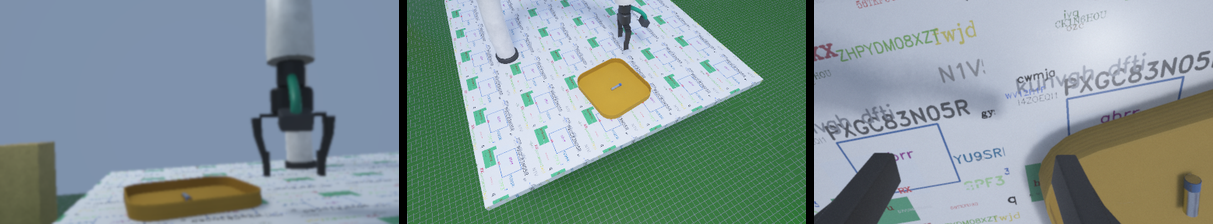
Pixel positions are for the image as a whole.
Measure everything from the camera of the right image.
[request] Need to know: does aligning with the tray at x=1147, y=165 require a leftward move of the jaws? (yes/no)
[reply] No
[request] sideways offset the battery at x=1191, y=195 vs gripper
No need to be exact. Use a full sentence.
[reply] The lateral shift required before the jaws line up with the battery at x=1191, y=195 is 17 centimeters right.
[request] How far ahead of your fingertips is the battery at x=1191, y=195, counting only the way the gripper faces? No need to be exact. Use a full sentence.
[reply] Along where the gripper points, the separation between its tips and the battery at x=1191, y=195 is 5 centimeters.
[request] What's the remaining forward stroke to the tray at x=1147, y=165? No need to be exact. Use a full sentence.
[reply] In the pointing direction, the distance still to close between the jaws and the tray at x=1147, y=165 is 5 centimeters.
